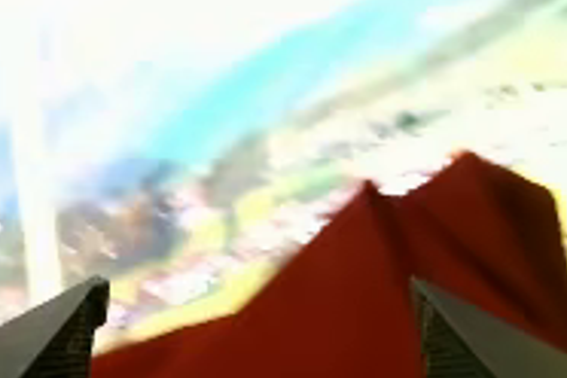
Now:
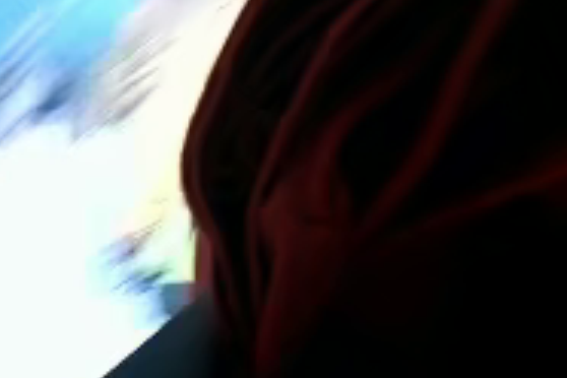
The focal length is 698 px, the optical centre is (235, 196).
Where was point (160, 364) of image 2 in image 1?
on the gripper
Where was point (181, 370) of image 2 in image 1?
on the gripper
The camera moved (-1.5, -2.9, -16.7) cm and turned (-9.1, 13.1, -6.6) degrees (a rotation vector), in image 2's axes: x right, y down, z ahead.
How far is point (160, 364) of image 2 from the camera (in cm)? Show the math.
In image 1: it moves with the camera, so can't triangulate
Depth ~ 12.5 cm
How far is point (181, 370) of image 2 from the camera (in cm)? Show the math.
In image 1: it moves with the camera, so can't triangulate
Depth ~ 12.2 cm
